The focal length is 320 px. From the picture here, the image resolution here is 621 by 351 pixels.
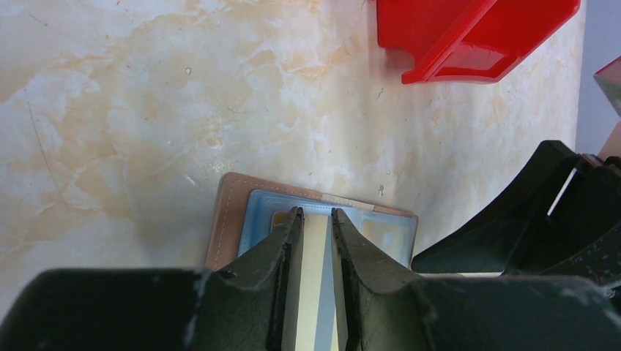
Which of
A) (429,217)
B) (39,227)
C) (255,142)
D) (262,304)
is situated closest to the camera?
(262,304)

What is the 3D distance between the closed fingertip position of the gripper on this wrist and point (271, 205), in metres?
0.023

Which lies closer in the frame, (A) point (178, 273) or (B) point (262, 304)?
(A) point (178, 273)

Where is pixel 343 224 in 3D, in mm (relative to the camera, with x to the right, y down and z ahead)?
(11, 20, 129)

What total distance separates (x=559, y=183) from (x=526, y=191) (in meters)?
0.018

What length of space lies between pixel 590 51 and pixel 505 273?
0.600 m

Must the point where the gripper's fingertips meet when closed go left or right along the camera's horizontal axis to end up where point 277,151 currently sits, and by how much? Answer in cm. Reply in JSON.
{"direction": "left", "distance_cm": 1.9}

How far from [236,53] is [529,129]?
412 millimetres

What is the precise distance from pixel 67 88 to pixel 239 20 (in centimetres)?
7.0

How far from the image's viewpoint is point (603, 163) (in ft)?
0.571

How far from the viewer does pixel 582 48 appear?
22.03 inches

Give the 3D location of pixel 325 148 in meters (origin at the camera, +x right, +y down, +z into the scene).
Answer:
(0.005, -0.015, 0.176)

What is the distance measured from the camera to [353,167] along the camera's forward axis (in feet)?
0.631

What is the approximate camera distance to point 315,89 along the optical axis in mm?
167

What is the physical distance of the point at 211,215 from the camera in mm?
137

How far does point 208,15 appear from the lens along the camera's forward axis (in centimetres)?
12.7

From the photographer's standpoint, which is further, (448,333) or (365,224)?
(365,224)

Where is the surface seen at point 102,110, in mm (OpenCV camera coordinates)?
(-73, -22, 107)

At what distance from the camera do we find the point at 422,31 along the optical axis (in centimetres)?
16.8

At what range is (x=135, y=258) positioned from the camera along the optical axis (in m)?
0.118

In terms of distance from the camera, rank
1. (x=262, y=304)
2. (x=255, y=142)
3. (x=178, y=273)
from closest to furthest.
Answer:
(x=178, y=273), (x=262, y=304), (x=255, y=142)

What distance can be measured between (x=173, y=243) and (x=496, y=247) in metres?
0.201

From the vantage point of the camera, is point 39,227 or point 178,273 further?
point 39,227

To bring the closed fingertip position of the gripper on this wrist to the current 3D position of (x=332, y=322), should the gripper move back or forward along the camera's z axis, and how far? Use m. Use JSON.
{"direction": "forward", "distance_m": 0.043}

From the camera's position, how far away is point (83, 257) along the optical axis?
108 millimetres

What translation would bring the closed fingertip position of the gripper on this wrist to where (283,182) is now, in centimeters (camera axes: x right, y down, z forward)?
(-1.6, -1.6, 1.1)

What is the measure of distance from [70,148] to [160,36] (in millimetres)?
50
